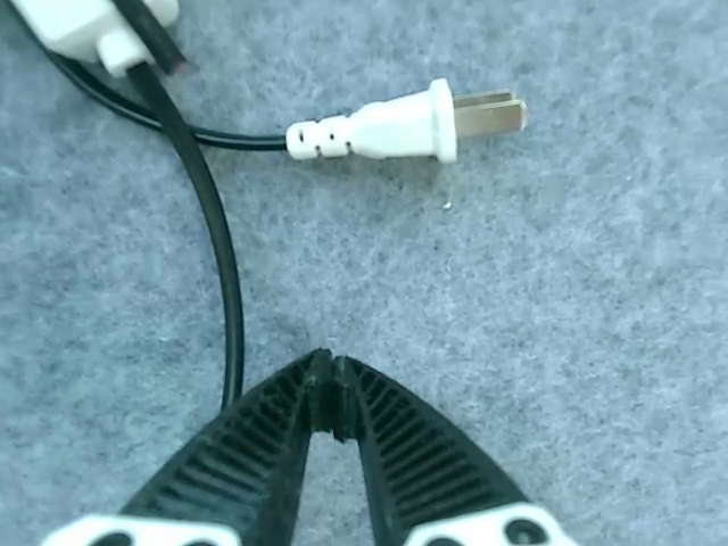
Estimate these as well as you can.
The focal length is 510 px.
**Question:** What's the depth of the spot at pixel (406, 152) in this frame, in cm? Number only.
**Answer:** 11.8

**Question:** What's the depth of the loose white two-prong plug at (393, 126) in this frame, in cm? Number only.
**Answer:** 11.7

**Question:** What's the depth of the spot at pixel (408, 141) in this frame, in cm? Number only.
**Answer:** 11.6

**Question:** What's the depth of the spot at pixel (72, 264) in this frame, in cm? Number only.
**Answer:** 13.8

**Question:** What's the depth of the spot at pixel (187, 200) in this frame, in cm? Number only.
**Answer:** 13.6

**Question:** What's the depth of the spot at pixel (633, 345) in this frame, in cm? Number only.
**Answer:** 14.4

